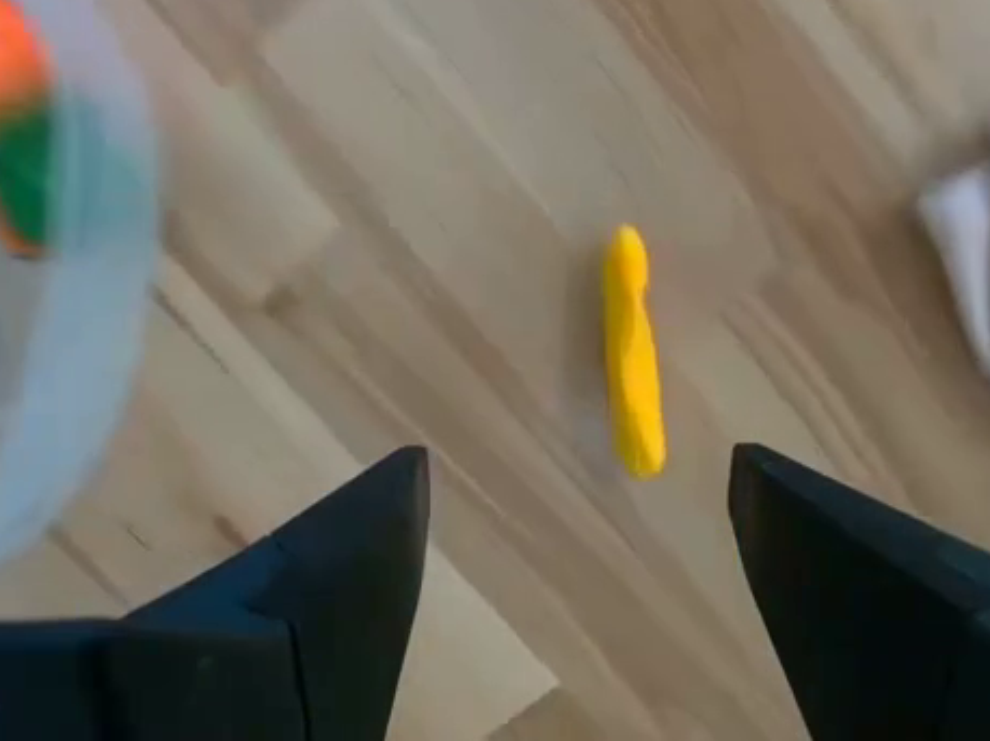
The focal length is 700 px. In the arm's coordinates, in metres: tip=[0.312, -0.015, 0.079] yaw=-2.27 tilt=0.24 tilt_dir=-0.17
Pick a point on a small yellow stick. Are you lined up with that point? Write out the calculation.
Small yellow stick: pixel (632, 357)
Where the gripper would land: (596, 375)
Offset right in the image ≈ 0.008 m
Offset up in the image ≈ 0.007 m
Image right, in the arm's axes = (cos(yaw), sin(yaw)) = (cos(-2.27), sin(-2.27)) = (-0.644, -0.765)
Image up, in the arm's axes = (-sin(yaw), cos(yaw)) = (0.765, -0.644)
Move = offset right × image right + offset up × image up = 0.008 × (-0.644, -0.765) + 0.007 × (0.765, -0.644) = (0.000, -0.011) m
Goal = tip + move = (0.312, -0.015) + (0.000, -0.011) = (0.312, -0.026) m
Length of the move = √(0.000² + (-0.011)²) = 0.011 m
Lined up (within 0.02 m)? 0.011 < 0.02, so yes
